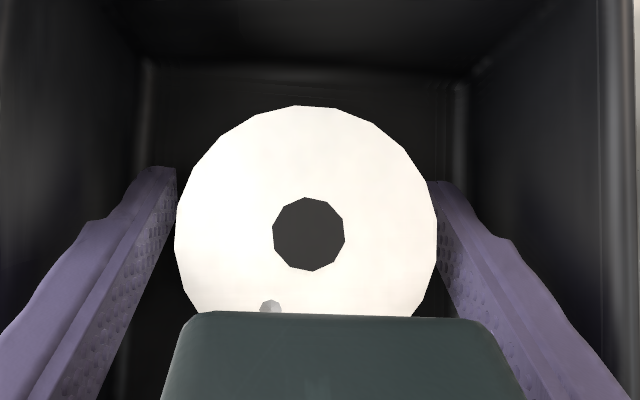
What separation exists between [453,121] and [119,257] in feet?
0.480

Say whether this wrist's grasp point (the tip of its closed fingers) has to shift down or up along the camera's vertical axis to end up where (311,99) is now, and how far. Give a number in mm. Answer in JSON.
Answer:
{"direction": "up", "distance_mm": 40}

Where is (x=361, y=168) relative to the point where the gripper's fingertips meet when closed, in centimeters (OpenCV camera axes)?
(1.6, -0.7, -4.3)

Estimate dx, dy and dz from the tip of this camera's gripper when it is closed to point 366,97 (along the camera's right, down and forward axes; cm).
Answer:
(2.5, -4.1, 4.0)

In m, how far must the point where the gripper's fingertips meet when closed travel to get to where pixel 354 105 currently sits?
0.058

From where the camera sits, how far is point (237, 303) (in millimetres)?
119

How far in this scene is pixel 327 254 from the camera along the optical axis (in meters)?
0.122

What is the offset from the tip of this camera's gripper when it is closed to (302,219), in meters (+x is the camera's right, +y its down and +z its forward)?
(0.002, 0.006, -0.046)

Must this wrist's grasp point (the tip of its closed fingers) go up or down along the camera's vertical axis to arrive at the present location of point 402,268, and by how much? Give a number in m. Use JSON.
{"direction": "down", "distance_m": 0.018}

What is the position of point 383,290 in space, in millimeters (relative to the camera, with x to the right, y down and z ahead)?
(15, 22, 122)

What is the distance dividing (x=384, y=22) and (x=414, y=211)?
2.84 inches

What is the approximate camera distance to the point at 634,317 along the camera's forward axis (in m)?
0.112

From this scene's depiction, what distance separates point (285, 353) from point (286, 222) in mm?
78

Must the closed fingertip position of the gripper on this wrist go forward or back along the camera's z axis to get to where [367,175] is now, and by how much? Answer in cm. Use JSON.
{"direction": "back", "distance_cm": 4.4}

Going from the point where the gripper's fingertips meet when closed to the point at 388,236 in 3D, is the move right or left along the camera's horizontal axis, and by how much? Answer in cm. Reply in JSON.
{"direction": "right", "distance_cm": 2.3}

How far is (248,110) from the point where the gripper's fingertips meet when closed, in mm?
54

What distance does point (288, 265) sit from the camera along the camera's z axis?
121mm

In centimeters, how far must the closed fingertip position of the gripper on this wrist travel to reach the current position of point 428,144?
6.8

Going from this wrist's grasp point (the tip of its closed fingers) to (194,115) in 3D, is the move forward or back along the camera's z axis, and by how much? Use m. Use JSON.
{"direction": "forward", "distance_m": 0.033}

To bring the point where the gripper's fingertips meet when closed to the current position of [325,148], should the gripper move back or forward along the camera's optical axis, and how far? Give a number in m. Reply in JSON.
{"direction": "back", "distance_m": 0.044}
